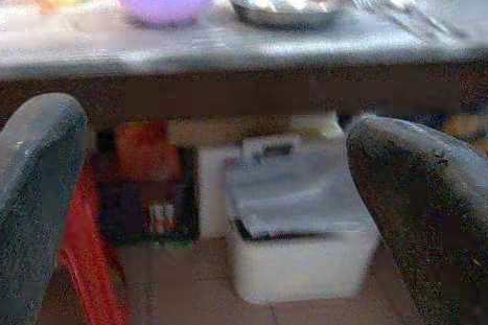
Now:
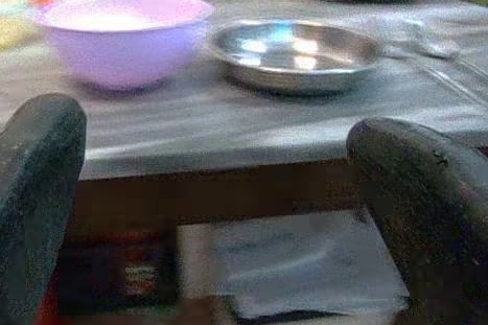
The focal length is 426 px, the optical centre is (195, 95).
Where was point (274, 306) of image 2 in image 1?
[276, 228]
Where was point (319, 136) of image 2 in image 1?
[298, 48]
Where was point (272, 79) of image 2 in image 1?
[268, 15]
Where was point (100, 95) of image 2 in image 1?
[148, 26]
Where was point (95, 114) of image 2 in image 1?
[145, 36]
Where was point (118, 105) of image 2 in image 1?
[161, 32]
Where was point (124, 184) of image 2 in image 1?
[167, 77]
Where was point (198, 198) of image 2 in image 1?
[215, 90]
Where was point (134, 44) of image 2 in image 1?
out of view
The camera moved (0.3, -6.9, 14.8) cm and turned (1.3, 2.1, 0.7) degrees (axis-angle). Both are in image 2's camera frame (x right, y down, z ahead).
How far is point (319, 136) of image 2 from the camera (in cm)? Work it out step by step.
Same point in image 1: (298, 48)
Lens distortion: small
Without the rotation = (298, 48) rotated by (-1.3, -2.1, -0.7) degrees = (281, 57)
Disparity in y = 57 - 136 = -79 px
Pixels from centre = 57 - 95 = -38 px
Depth = (focal length · move down - pixels from centre · move ahead) / disparity = (426 · (-6.9) - (-38) · 14.8) / (-79) = (-2939.4 - (-562.4)) / (-79) = -2377 / (-79) = 30.1 cm
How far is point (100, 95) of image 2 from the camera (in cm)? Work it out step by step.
Same point in image 1: (148, 26)
Lens distortion: small
Without the rotation = (148, 26) rotated by (-1.3, -2.1, -0.7) degrees = (132, 36)
Disparity in y = 36 - 95 = -59 px
Pixels from centre = 36 - 95 = -59 px
Depth = (focal length · move down - pixels from centre · move ahead) / disparity = (426 · (-6.9) - (-59) · 14.8) / (-59) = (-2939.4 - (-873.2)) / (-59) = -2066.2 / (-59) = 35.0 cm
